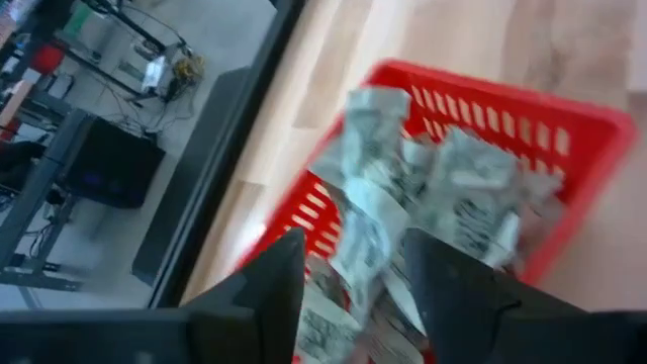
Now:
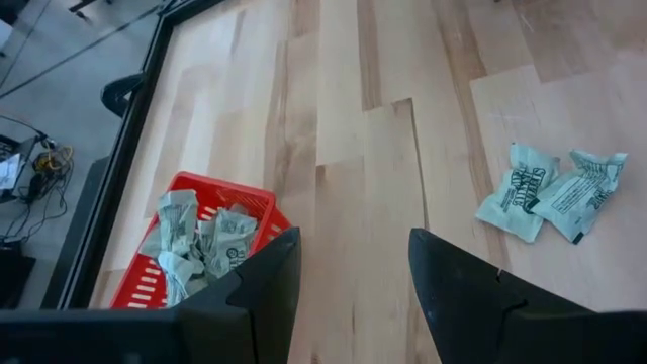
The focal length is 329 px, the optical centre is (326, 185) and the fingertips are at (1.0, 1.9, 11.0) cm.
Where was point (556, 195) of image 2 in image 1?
out of view
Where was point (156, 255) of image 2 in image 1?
[332, 178]
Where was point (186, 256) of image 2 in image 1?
[391, 194]
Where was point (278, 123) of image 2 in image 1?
[536, 17]
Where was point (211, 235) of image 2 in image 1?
[427, 169]
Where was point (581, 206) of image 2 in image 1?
out of view
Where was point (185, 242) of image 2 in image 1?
[383, 170]
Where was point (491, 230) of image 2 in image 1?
out of view
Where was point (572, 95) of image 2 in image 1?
out of view
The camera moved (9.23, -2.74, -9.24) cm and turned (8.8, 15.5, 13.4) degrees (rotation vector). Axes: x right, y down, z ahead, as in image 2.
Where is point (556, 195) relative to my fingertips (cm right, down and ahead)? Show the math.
In image 1: out of view, so can't triangulate
Depth ≈ 18.4 cm
Right of the camera ≈ 13.1 cm
Down from the camera ≈ 0.6 cm
Offset = (right, down, depth) − fingertips = (13.1, 0.6, 18.4) − (1.0, 1.9, 11.0) = (12.1, -1.3, 7.4) cm
Between the fingers? no
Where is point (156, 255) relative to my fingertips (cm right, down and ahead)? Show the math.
In image 1: (332, 178)
Lens distortion: small
Corrected for the turn = (332, 178) rotated by (-8.8, -15.5, -13.4) degrees = (246, 239)
Parallax in x = 246 − 156 = 90 px
Pixels from centre = 246 − 326 = -80 px
Depth = (focal length × move right − pixels from centre × move ahead) / parallax = (329 × 9.23 − (-80) × (-9.24)) / 90 = (3036.67 − 739.2) / 90 = 2297.47 / 90 = 25.5 cm
Right of the camera ≈ -13.3 cm
Down from the camera ≈ 5.5 cm
Offset = (right, down, depth) − fingertips = (-13.3, 5.5, 25.5) − (1.0, 1.9, 11.0) = (-14.3, 3.6, 14.5) cm
Between the fingers? no
